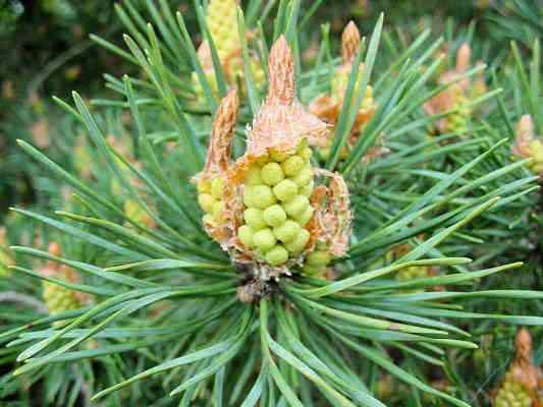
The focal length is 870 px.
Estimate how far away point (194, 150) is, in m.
0.162
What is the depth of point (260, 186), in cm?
14.7
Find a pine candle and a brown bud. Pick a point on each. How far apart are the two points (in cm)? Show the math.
Pine candle: at (274, 185), depth ≈ 14.7 cm
Brown bud: at (222, 134), depth ≈ 15.0 cm
Gap in the image plane ≈ 1.2 cm
Depth gap = 15.0 − 14.7 = 0.3 cm
Straight-line distance = √(gap in the image plane² + depth gap²) = √(1.2² + 0.3²) = 1.2 cm
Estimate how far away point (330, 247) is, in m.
0.157
